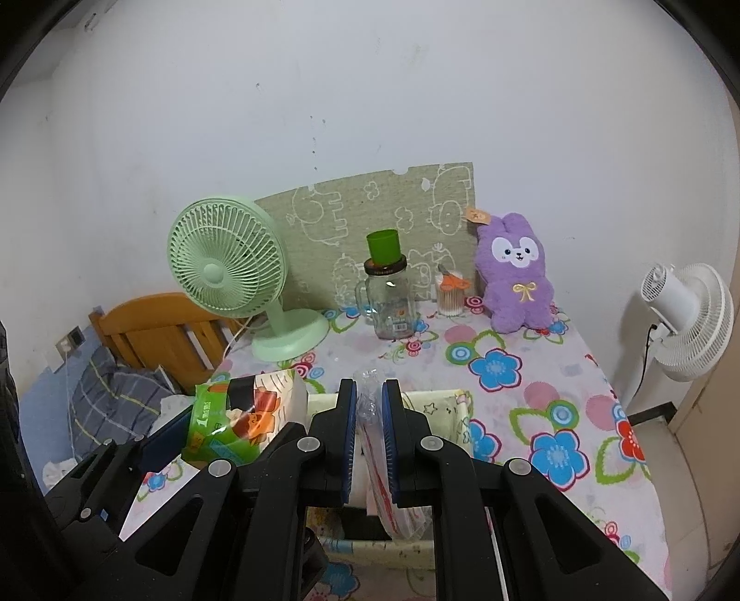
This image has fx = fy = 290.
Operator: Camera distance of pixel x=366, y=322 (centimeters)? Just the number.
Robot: 58.2
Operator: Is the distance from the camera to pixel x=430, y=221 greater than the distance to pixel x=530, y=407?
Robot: yes
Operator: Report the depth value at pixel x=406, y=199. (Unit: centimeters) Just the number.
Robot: 51.6
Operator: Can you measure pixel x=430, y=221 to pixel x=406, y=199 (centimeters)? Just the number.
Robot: 6.6
